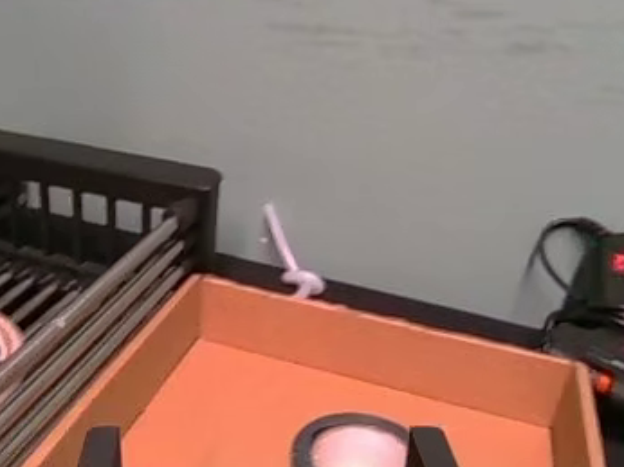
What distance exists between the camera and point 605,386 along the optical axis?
14.11 inches

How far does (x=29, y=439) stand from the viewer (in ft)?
0.825

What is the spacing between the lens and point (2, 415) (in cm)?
23.3

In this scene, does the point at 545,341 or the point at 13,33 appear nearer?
the point at 545,341

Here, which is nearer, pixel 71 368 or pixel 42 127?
pixel 71 368

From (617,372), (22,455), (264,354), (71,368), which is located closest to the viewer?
(22,455)

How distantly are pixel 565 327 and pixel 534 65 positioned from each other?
0.145 m

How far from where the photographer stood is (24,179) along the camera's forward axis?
40.6 centimetres

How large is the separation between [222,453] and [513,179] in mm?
236

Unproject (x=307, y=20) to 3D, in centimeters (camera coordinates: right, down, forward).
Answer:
(-0.3, -12.9, 43.3)

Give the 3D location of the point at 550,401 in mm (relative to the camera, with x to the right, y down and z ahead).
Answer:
(117, 83, 362)

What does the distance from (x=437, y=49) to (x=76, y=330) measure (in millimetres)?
261

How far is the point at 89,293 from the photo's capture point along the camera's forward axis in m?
0.286

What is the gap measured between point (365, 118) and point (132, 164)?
0.480 ft

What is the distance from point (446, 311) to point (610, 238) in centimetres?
10.8

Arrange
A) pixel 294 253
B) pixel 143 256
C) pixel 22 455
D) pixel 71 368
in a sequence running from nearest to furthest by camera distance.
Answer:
1. pixel 22 455
2. pixel 71 368
3. pixel 143 256
4. pixel 294 253

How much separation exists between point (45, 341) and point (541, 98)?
300 millimetres

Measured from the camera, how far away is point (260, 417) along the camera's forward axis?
13.78 inches

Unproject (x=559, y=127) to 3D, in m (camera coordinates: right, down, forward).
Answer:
(0.139, -0.060, 0.417)

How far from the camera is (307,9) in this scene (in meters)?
0.431

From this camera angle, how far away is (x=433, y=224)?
0.459 m

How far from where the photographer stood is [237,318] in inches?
15.47

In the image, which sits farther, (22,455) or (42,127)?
(42,127)
